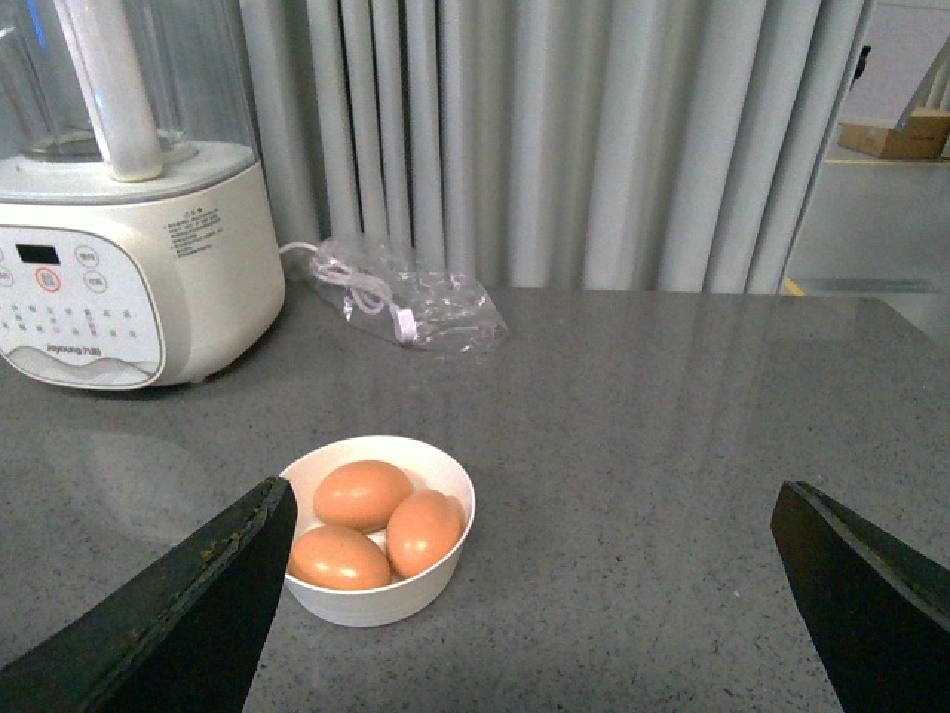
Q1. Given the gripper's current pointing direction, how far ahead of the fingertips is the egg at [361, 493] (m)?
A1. 0.184m

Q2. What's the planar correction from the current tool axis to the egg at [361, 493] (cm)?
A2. left by 7.5cm, then down by 16.8cm

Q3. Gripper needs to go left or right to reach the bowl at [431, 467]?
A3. left

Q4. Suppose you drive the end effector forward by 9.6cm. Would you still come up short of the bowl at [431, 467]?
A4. yes

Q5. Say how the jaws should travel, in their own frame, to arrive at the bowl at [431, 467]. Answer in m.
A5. left by 0.036m, then down by 0.170m, then forward by 0.210m

